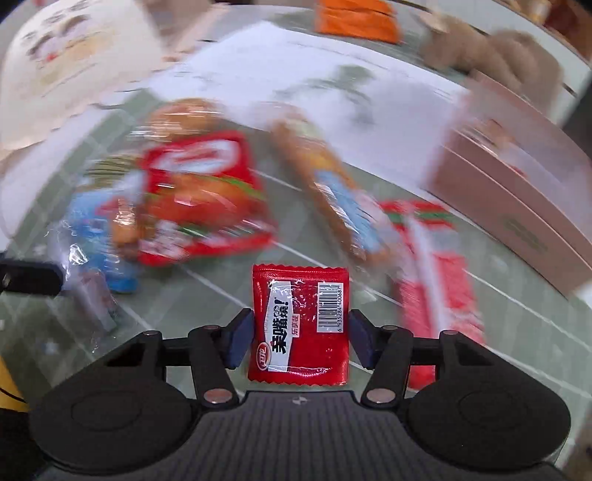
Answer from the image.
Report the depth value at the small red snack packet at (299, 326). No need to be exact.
About 131 mm
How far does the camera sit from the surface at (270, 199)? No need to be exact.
About 225 mm
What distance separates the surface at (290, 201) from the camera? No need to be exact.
About 224 mm
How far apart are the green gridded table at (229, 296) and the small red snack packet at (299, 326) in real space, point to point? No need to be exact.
About 76 mm
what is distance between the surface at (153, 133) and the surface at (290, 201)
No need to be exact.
About 158 mm
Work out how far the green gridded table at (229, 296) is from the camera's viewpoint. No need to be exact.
About 188 mm
